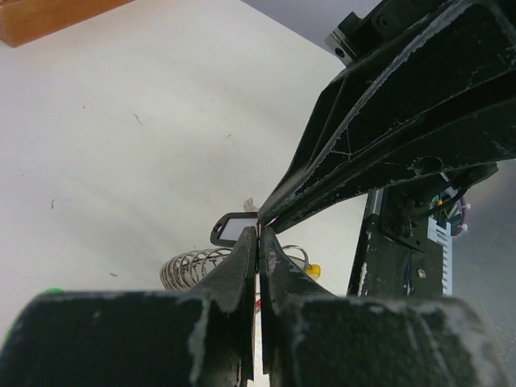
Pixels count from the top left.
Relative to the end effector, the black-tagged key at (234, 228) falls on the left.
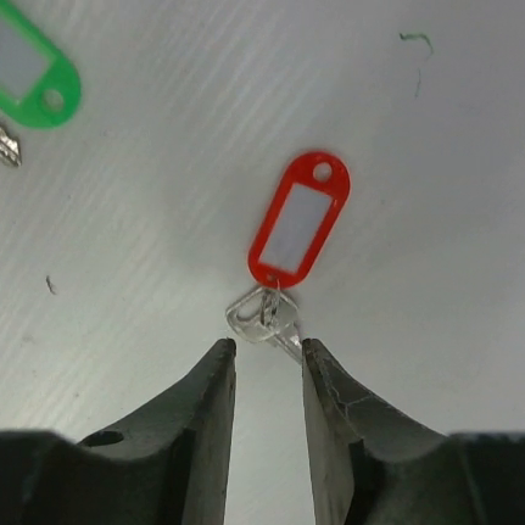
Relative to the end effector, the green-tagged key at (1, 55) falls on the left.
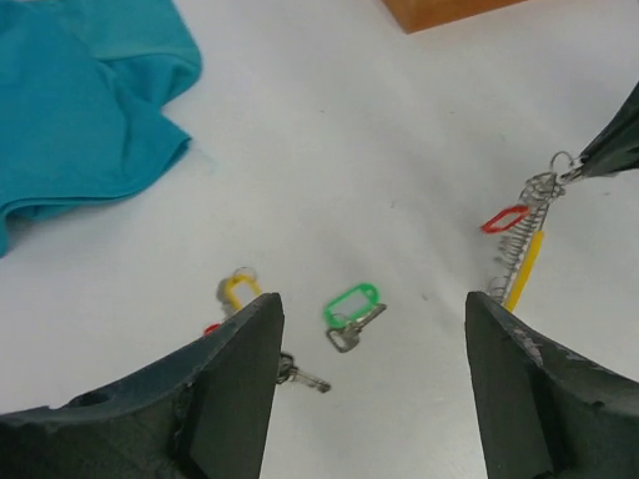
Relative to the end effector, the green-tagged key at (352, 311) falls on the left.
